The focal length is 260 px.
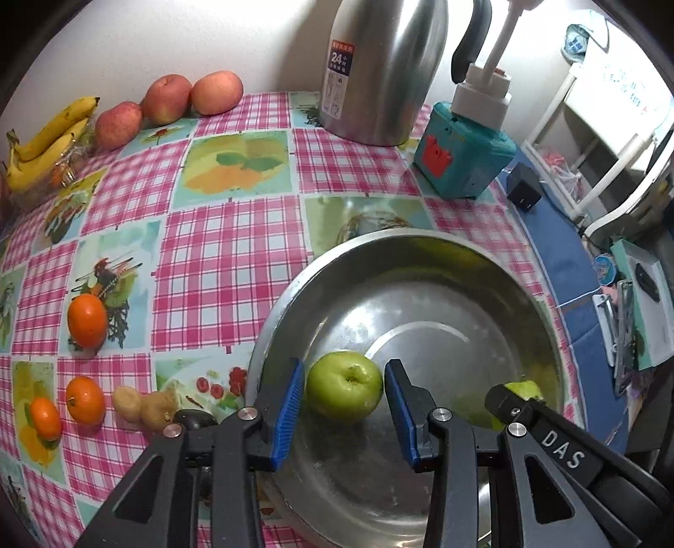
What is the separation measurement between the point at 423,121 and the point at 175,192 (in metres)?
0.354

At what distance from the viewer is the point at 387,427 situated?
151mm

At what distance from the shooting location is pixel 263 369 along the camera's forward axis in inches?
4.88

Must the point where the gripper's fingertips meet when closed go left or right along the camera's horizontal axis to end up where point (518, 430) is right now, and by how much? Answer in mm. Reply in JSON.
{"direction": "right", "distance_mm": 57}

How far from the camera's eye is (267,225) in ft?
0.638

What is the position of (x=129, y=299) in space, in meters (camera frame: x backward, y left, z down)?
(-0.151, 0.165, 0.002)

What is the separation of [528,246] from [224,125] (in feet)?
1.307

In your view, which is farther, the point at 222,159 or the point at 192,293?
the point at 222,159

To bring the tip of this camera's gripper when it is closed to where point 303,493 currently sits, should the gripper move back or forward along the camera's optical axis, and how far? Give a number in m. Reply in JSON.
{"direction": "back", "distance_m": 0.020}

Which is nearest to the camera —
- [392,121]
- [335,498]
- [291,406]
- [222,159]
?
[291,406]

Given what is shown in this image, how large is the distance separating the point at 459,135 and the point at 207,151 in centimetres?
25.3

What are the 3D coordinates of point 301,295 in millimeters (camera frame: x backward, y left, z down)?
(-144, 22, -1)

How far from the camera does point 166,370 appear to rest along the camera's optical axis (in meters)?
0.139

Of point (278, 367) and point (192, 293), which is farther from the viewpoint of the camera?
point (192, 293)

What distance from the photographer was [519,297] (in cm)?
17.6

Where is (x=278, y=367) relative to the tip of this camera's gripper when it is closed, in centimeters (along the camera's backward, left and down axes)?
(-0.4, 3.4, 0.4)

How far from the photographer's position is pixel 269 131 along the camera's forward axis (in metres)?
0.248

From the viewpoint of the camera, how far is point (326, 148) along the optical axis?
0.805 ft

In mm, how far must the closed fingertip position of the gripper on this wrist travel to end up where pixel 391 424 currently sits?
62

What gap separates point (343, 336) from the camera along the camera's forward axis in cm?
16.9

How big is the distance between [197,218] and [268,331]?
0.131 metres

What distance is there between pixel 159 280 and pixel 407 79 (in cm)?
29.5

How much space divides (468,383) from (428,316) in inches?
2.41

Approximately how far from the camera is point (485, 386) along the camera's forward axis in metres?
0.171

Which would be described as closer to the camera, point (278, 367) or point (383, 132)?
point (278, 367)

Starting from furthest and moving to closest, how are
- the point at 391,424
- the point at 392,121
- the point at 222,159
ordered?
the point at 392,121, the point at 222,159, the point at 391,424

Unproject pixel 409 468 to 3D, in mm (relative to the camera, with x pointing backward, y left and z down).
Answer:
(-140, -45, 114)
